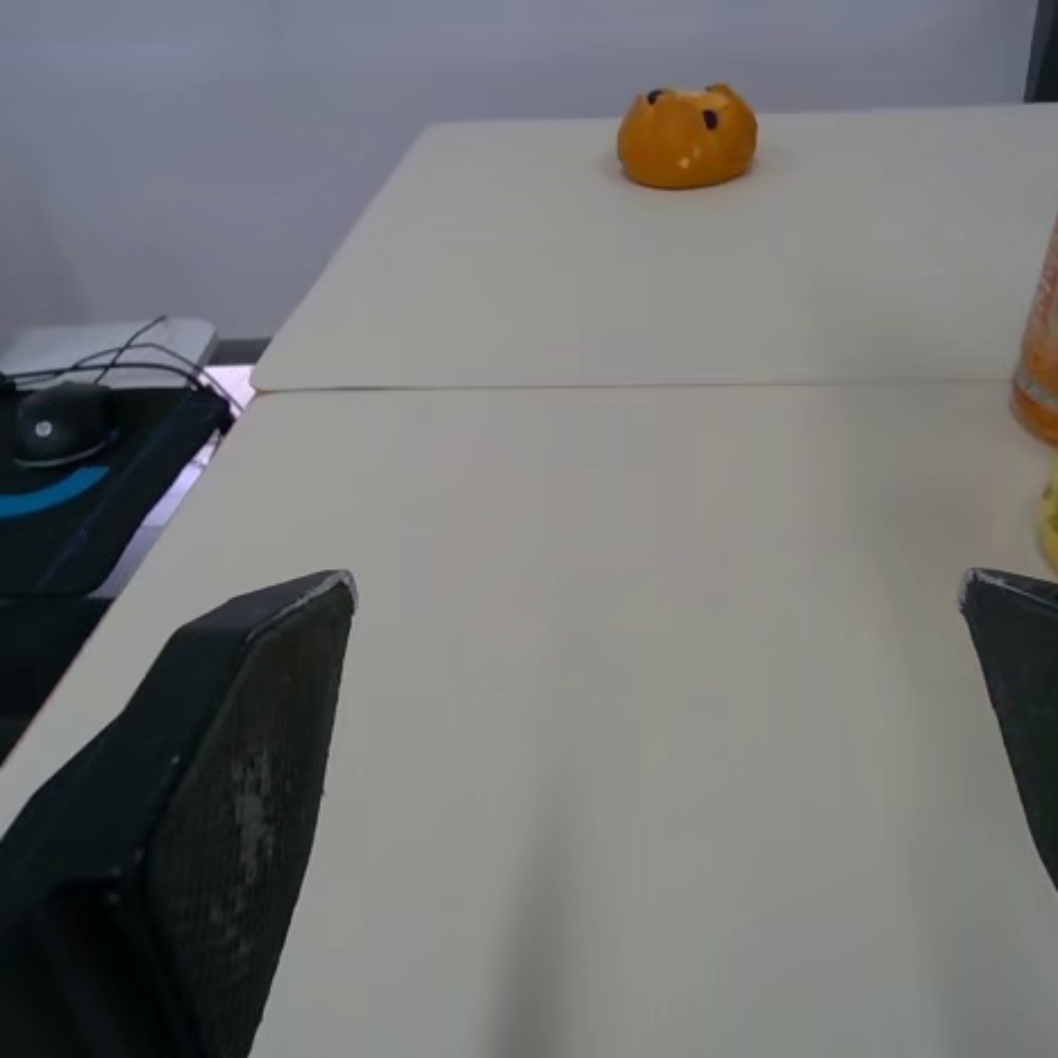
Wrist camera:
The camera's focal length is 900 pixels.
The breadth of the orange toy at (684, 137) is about 5.4 centimetres.
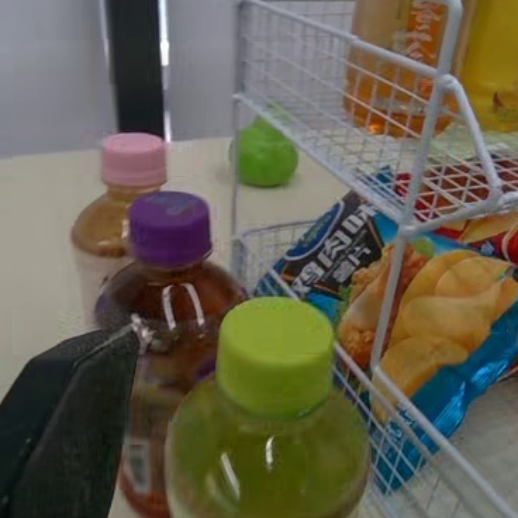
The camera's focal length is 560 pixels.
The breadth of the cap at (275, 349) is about 2.7 centimetres.
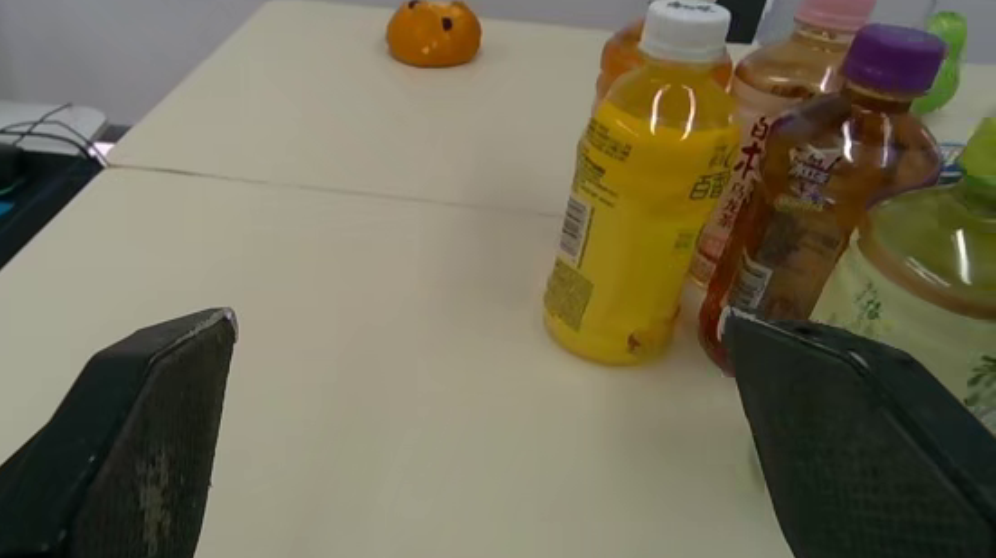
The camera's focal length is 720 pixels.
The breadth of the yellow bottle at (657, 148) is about 5.6 centimetres.
